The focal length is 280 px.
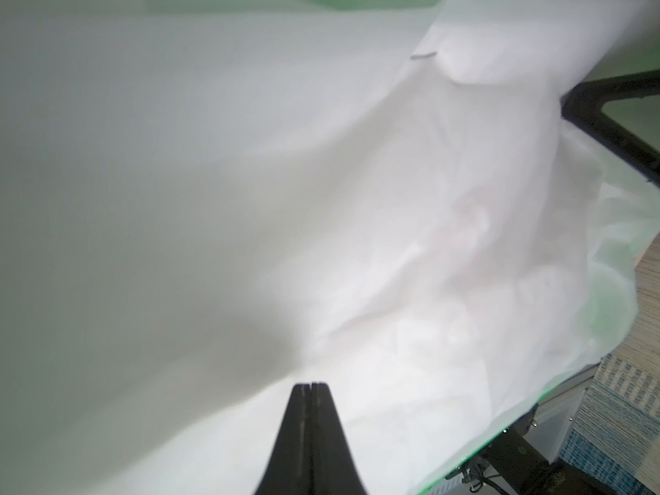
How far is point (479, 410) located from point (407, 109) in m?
0.165

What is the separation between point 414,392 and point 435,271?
6.0cm

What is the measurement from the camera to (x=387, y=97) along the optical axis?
0.281ft

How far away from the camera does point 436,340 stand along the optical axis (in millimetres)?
133

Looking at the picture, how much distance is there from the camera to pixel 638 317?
517 mm

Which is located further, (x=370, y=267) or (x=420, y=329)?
(x=420, y=329)

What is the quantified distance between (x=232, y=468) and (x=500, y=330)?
0.145 meters

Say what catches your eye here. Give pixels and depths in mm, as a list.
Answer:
- raincoat (401,256): 111 mm

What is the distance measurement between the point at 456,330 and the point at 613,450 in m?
0.732

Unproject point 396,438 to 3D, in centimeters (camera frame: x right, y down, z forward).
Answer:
(3.4, 9.3, 14.8)

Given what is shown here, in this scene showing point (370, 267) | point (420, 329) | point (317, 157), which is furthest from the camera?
point (420, 329)

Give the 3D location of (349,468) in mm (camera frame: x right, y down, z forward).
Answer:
(4, 46, 63)

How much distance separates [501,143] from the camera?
0.411 ft

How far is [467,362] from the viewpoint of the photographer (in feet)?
0.486

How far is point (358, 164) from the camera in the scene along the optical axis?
8.7 centimetres

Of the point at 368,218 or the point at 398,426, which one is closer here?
the point at 368,218

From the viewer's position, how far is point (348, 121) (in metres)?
0.081

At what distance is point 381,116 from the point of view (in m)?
0.086
